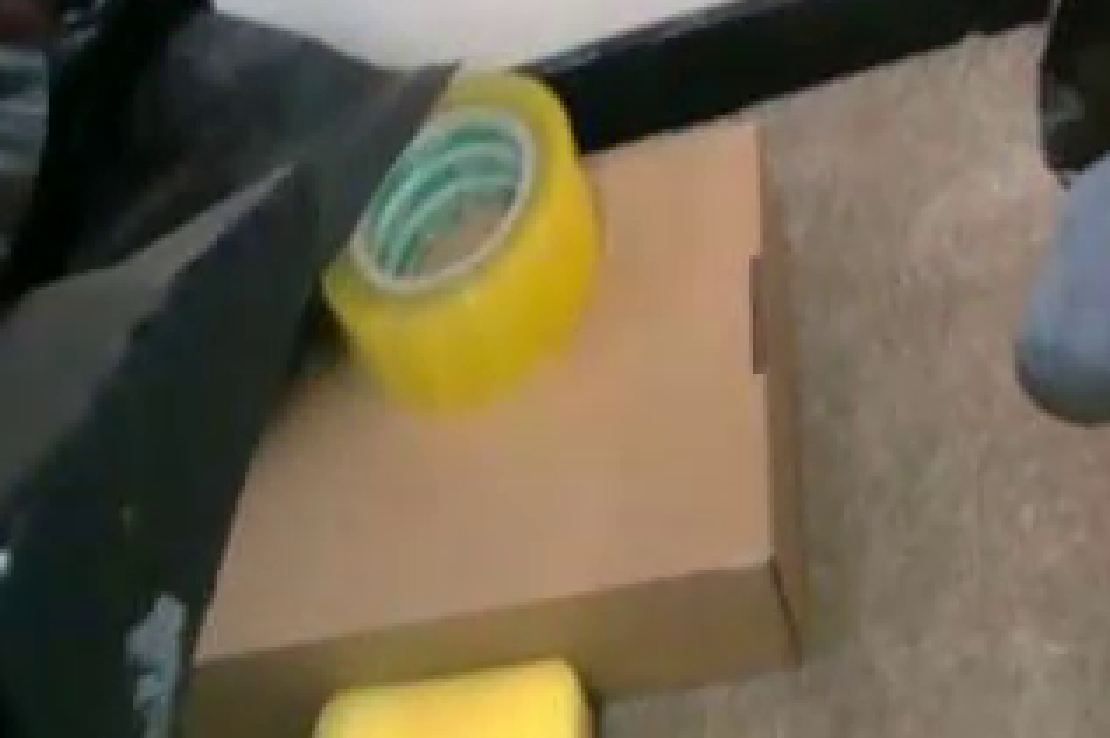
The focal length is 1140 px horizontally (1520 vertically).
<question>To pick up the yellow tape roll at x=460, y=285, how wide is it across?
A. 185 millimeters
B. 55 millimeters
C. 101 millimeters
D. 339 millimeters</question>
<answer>C</answer>
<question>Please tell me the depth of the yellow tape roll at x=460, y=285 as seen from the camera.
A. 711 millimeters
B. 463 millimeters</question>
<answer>B</answer>
